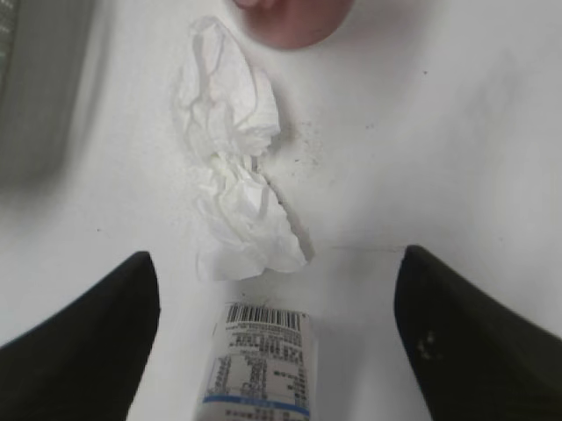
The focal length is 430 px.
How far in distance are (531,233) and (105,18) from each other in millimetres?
201

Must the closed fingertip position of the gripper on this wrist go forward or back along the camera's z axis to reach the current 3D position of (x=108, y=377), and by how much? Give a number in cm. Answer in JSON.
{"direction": "back", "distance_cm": 3.2}

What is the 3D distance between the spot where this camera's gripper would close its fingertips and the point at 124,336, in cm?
4.2

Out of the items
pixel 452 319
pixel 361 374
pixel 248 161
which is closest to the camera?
pixel 452 319

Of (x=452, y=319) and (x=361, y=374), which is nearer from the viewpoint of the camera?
(x=452, y=319)

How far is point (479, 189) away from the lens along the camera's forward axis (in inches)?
7.30

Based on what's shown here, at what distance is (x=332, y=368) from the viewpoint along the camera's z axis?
19.9 cm

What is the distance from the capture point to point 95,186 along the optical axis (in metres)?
0.189

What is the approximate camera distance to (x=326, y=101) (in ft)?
0.594

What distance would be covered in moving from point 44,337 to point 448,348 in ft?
0.257

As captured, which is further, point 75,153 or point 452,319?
point 75,153

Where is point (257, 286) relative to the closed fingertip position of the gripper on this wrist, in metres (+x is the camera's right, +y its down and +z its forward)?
(-0.010, 0.016, 0.073)

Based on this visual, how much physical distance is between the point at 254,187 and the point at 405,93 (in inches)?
2.92

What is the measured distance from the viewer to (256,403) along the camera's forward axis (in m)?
0.122

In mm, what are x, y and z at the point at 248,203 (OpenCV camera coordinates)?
(-13, 3, 170)

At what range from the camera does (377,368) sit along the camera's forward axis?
0.198 m

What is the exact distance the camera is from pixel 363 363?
0.198 meters

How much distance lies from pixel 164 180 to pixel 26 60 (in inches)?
2.94

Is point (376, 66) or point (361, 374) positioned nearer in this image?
point (376, 66)

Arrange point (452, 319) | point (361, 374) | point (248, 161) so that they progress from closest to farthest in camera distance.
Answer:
1. point (452, 319)
2. point (248, 161)
3. point (361, 374)

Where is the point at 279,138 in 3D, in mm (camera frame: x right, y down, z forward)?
(-1, -24, 184)

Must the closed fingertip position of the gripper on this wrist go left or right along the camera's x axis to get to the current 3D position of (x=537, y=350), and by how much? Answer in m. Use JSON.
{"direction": "right", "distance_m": 0.044}

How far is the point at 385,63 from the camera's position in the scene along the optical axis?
17.8cm

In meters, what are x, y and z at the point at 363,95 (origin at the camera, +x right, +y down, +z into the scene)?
(0.034, -0.041, 0.180)

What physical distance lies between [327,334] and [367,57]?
0.402 ft

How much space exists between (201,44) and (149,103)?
0.044 m

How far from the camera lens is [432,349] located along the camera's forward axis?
98 millimetres
